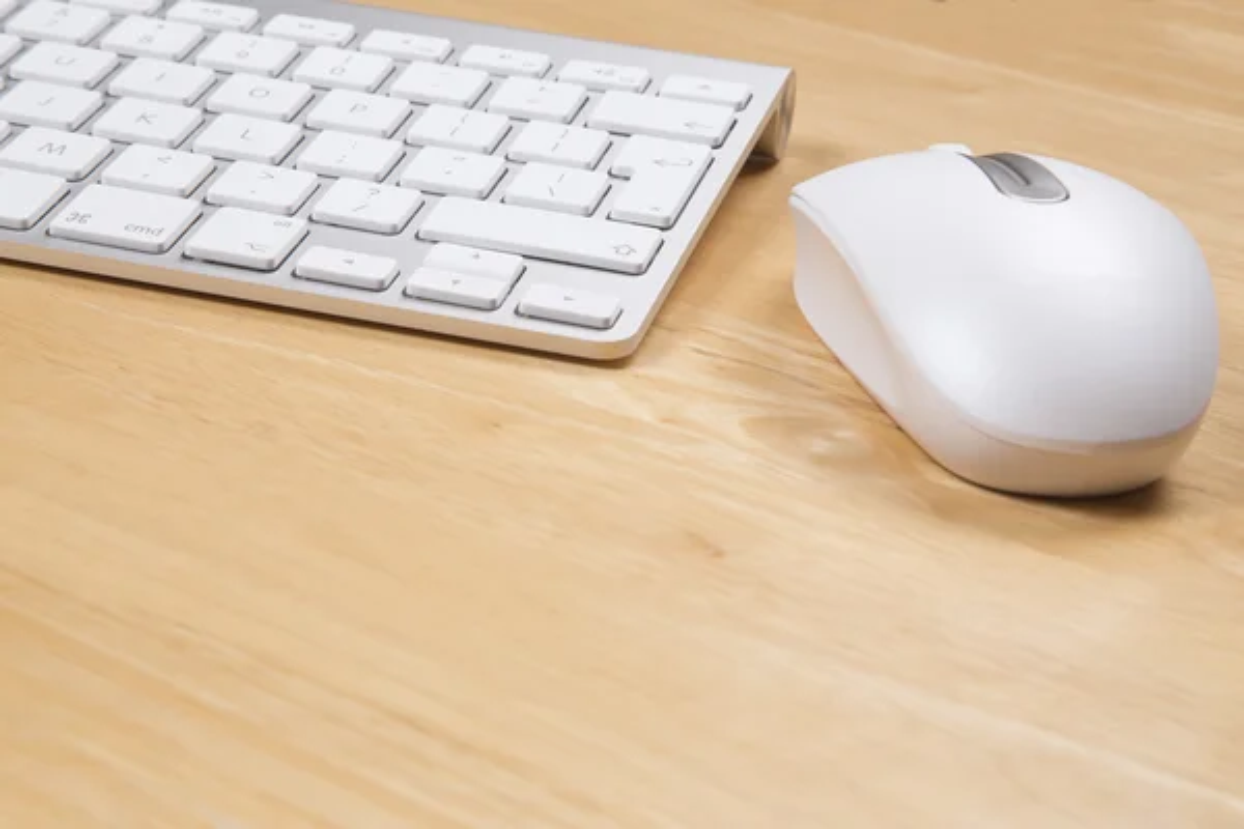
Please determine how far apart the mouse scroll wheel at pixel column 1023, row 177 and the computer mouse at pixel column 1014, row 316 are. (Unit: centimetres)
3.9 centimetres
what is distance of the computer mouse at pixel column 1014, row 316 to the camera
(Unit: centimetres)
37.9 centimetres
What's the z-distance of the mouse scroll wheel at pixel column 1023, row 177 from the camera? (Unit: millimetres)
408 millimetres
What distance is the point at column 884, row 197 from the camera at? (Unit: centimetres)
40.8 centimetres
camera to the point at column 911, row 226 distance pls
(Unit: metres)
0.400 metres
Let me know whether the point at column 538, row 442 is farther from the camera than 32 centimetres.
yes
